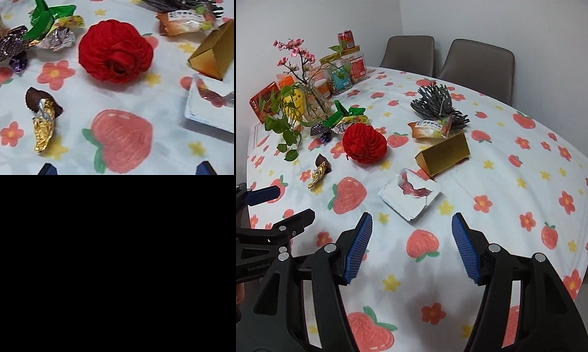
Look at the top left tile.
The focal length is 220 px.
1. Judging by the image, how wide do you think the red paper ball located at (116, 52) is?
3 inches.
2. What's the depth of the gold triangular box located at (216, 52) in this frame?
10 inches.
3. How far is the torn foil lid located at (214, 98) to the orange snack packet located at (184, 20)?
6 inches.
